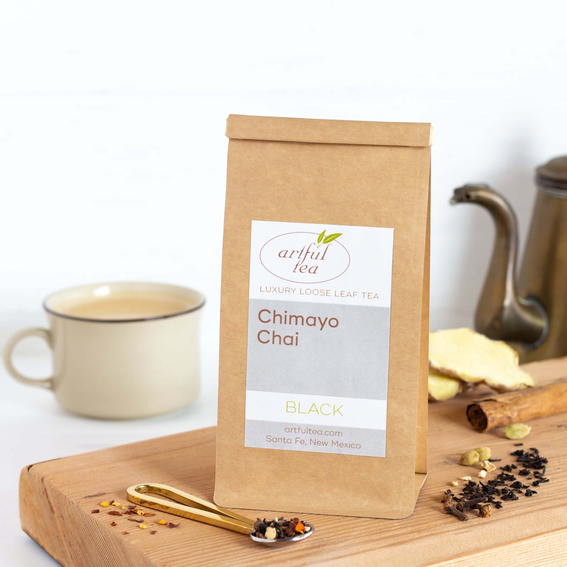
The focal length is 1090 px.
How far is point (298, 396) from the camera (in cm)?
47.1
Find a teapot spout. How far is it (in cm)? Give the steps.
Pixel: (503, 277)
Endpoints: (480, 184), (518, 342)
Span in pixels = sqrt((518 - 480)^2 + (342 - 184)^2) = 163 px
Physical span ≈ 10.9 cm
Depth = focal length * physical span / span in pixels = 1090 * 10.9 / 163 = 72.9 cm
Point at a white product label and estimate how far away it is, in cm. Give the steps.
Pixel: (319, 338)
Endpoints: (316, 450), (321, 225)
Span in pixels = sqrt((321 - 316)^2 + (450 - 225)^2) = 225 px
Physical span ≈ 9.6 cm
Depth = focal length * physical span / span in pixels = 1090 * 9.6 / 225 = 46.5 cm
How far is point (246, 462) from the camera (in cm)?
47.7
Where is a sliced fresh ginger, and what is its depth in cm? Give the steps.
Pixel: (476, 360)
Endpoints: (429, 342), (535, 383)
Span in pixels = sqrt((535 - 429)^2 + (383 - 342)^2) = 114 px
Physical span ≈ 6.5 cm
Depth = focal length * physical span / span in pixels = 1090 * 6.5 / 114 = 62.1 cm
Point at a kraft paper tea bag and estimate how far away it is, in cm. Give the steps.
Pixel: (325, 317)
Endpoints: (319, 513), (327, 121)
Span in pixels = sqrt((327 - 319)^2 + (513 - 121)^2) = 392 px
Physical span ≈ 16.7 cm
Depth = focal length * physical span / span in pixels = 1090 * 16.7 / 392 = 46.4 cm
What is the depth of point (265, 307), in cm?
46.7
